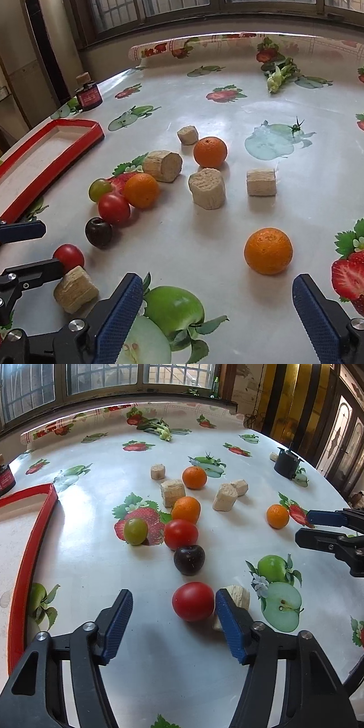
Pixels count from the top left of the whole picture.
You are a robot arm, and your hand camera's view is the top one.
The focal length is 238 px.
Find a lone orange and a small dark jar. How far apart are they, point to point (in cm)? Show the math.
Lone orange: pixel (267, 251), depth ≈ 15.9 cm
Small dark jar: pixel (89, 96), depth ≈ 44.9 cm
Offset across the image ≈ 45.0 cm
Depth offset = 44.9 - 15.9 = 29.0 cm
Straight-line distance = sqrt(offset across the image^2 + depth offset^2) = sqrt(45.0^2 + 29.0^2) = 53.5 cm
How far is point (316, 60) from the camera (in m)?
0.46
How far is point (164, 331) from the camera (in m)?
0.15
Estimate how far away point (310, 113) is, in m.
0.32
